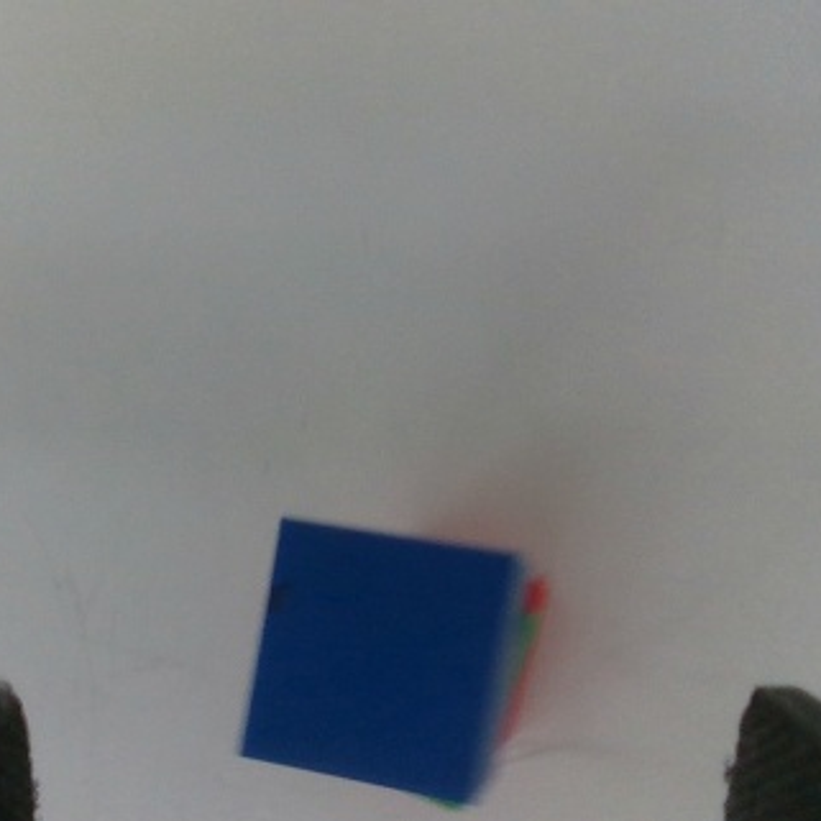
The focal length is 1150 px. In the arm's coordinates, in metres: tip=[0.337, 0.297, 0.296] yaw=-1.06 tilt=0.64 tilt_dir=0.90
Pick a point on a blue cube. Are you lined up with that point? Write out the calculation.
Blue cube: at (379, 645)
Spot straight below the gripper: (565, 747)
Gap right in the image: about -0.025 m
Gap up in the image: about 0.021 m
Image right, in the arm's axes = (cos(yaw), sin(yaw)) = (cos(-1.06), sin(-1.06)) = (0.489, -0.872)
Image up, in the arm's axes = (-sin(yaw), cos(yaw)) = (0.872, 0.489)
Move = gap right * image right + gap up * image up = -0.025 * (0.489, -0.872) + 0.021 * (0.872, 0.489) = (0.006, 0.032) m
Goal = tip + move = (0.337, 0.297) + (0.006, 0.032) = (0.343, 0.329) m
Length of the move = sqrt(0.006^2 + 0.032^2) = 0.033 m
Lined up (within 0.02 m)? 0.033 >= 0.02, so no
